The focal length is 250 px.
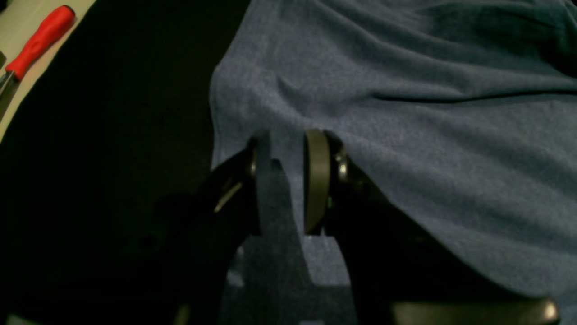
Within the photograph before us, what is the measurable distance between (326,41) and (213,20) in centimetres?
10.8

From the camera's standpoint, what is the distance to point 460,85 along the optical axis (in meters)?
0.204

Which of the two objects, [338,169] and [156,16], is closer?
[338,169]

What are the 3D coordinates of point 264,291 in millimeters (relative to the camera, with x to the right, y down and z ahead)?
(-15, 65, 127)

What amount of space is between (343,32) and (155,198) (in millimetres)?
213

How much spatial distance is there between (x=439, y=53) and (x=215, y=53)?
198 mm

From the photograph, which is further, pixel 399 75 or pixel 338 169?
pixel 399 75

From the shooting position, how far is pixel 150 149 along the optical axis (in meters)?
0.172

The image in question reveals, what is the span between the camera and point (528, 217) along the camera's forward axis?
0.160 meters

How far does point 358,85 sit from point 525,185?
142 millimetres

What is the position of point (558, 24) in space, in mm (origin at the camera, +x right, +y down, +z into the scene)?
(219, -116, 196)

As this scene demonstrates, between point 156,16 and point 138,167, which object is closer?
point 138,167

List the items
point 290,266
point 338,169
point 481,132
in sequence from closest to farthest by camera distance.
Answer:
point 338,169, point 290,266, point 481,132

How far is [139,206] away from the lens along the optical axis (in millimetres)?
156

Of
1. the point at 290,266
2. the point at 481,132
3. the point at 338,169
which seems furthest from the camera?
the point at 481,132

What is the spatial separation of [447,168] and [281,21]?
0.195 m

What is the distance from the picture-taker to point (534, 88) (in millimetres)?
207

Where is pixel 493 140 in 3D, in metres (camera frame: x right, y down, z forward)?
(0.154, -0.019, 0.188)

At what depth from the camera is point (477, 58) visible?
0.215 metres

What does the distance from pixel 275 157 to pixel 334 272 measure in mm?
77

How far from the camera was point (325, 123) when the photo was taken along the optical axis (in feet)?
0.612

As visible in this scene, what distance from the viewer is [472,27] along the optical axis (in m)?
0.214

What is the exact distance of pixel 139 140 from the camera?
17.4 cm
